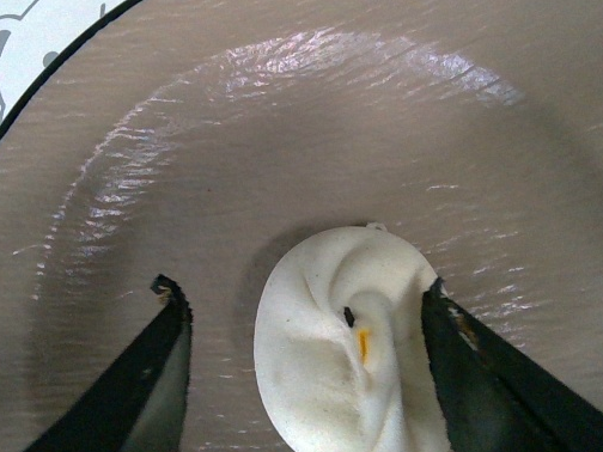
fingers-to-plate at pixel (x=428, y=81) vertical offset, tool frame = up 0.03 m
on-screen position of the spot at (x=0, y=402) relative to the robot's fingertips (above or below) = below
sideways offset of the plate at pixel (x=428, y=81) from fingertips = right 0.04 m
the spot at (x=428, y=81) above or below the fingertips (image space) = above
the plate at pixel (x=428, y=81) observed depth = 0.13 m
